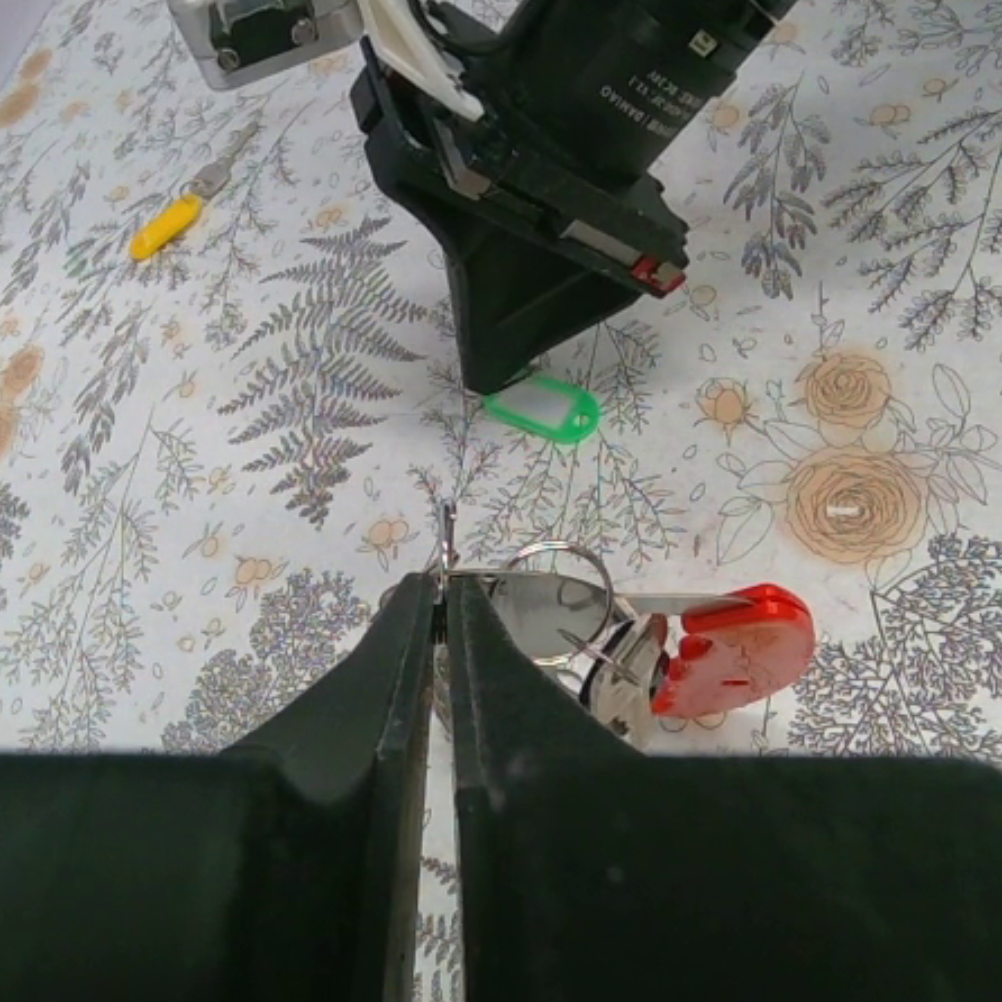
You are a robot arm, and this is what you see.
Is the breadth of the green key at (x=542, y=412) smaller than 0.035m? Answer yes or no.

Yes.

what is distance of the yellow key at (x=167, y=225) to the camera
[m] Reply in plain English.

Around 0.465m.

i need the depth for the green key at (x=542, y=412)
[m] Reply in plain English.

Depth: 0.327m.

